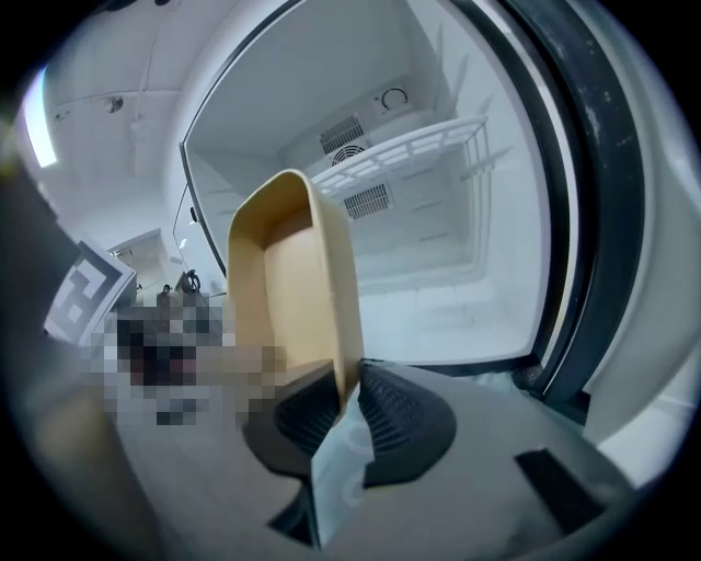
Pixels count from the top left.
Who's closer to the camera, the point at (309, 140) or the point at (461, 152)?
point at (461, 152)
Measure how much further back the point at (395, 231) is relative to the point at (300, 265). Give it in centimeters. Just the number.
17.2
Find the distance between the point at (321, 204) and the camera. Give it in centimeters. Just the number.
9.6
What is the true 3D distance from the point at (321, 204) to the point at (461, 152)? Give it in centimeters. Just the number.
21.0
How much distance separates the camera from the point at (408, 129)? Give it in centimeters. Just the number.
21.5
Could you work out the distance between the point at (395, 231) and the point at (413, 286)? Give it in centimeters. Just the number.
11.2
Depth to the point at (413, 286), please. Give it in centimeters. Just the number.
30.2
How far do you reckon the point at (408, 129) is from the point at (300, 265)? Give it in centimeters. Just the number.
28.8
